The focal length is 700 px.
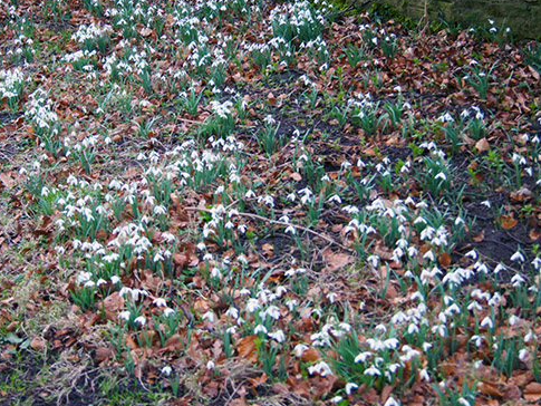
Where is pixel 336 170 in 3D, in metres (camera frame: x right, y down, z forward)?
(0.38, -0.19, 4.12)

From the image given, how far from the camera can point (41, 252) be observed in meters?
3.52

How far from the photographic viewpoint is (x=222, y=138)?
442 cm

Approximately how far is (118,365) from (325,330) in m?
0.84

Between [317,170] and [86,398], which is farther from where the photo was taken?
[317,170]

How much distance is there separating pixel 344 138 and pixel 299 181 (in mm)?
589

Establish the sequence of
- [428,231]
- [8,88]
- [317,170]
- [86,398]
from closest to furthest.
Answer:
1. [86,398]
2. [428,231]
3. [317,170]
4. [8,88]

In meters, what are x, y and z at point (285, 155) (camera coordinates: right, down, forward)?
(0.09, -0.29, 4.21)

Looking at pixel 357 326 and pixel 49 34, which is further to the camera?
pixel 49 34

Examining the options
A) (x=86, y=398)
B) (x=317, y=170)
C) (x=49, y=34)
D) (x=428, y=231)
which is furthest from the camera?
(x=49, y=34)

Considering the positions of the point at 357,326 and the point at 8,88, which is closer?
the point at 357,326

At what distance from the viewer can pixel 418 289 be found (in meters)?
2.91

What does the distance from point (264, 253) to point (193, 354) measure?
2.58 feet

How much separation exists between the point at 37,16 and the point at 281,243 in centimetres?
446

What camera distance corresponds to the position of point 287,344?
2.80 meters

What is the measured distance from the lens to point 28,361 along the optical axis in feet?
9.44

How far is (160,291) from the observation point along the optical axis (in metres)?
3.17

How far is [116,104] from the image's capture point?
503 centimetres

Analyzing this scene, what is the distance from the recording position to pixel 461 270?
2.92m

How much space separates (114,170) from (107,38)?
84.3 inches

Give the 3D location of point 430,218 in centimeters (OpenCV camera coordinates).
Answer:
(76, 7, 340)

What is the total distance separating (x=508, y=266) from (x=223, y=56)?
10.0 feet

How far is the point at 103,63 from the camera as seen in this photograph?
18.7 ft
